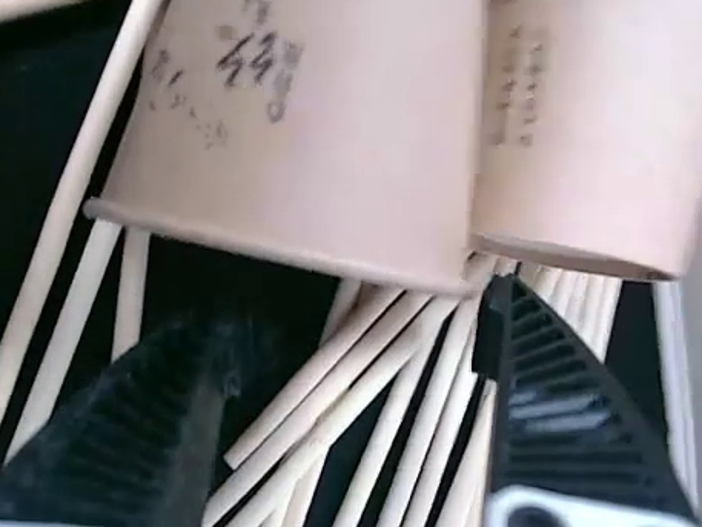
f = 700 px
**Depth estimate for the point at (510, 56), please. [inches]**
Around 5.5 in.

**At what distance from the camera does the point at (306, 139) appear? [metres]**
Around 0.108 m.

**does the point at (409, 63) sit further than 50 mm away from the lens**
Yes.

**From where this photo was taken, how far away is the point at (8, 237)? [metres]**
Around 0.150 m.

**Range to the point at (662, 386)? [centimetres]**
Around 22.9 cm.

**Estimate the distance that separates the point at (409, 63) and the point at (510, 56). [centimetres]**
Around 3.8 cm.

